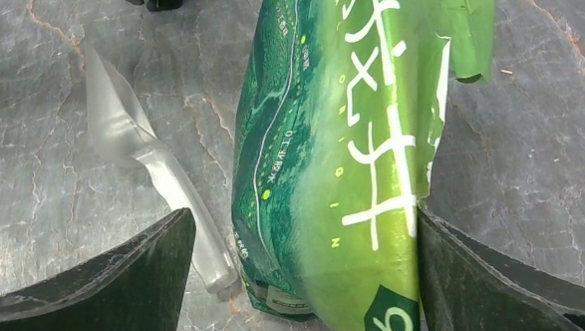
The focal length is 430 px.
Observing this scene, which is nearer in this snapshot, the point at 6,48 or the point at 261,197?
the point at 261,197

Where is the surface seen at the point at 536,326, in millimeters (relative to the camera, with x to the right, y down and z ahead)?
(39, 26, 67)

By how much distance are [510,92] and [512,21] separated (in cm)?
7.9

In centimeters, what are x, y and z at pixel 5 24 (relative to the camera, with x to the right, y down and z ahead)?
(-29.4, -14.5, 44.7)

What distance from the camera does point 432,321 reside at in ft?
0.401

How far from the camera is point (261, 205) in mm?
180

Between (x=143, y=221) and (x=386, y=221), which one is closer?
(x=386, y=221)

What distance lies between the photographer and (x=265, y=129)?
19.6 centimetres

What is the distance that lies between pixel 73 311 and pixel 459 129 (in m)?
0.327

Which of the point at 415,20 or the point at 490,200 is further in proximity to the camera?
the point at 490,200

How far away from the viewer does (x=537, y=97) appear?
13.84 inches

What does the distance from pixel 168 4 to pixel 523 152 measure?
0.355m

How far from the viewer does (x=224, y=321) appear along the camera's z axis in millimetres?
300

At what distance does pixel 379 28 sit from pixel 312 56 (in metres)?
0.040

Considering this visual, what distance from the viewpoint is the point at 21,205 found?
1.163ft

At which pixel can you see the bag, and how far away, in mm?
(354, 128), 144 mm

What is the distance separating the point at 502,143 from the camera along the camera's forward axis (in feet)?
1.105

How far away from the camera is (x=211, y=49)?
0.407 metres
